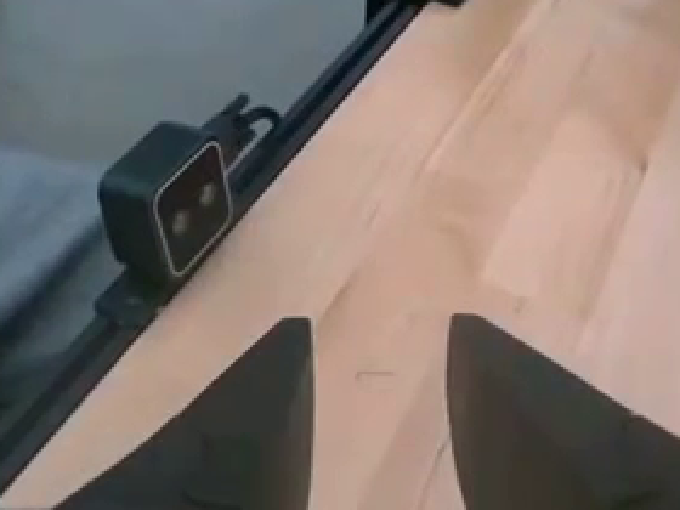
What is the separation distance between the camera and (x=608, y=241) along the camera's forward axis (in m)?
0.336

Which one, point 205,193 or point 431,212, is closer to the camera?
point 205,193

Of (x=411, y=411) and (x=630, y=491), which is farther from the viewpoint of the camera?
(x=411, y=411)

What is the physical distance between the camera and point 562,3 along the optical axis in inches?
18.53

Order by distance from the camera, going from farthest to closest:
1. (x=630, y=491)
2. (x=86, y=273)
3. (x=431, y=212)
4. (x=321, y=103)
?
1. (x=86, y=273)
2. (x=321, y=103)
3. (x=431, y=212)
4. (x=630, y=491)

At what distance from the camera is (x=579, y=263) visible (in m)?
0.328

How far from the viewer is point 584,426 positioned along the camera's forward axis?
75mm

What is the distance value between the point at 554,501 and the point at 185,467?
0.111ft

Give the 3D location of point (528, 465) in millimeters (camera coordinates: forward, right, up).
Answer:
(79, 18, -20)

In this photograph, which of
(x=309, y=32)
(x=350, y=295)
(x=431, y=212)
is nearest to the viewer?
(x=350, y=295)

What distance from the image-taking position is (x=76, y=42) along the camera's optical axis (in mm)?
1906

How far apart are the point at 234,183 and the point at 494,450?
279mm

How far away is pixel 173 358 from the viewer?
0.962ft

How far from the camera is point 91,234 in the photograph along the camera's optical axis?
0.590 meters

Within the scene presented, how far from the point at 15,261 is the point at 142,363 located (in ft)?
1.016

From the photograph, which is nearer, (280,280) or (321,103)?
(280,280)

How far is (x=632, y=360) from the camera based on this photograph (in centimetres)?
29.6

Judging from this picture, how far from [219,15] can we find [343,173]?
175.3 cm

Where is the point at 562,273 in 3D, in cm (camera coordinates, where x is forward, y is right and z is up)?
(32.4, 8.9, -0.7)

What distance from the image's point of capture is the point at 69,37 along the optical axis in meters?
1.925

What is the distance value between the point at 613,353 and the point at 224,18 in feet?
6.051

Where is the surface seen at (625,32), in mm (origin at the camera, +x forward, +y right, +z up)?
(449, 162, 127)

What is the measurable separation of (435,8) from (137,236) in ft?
0.854
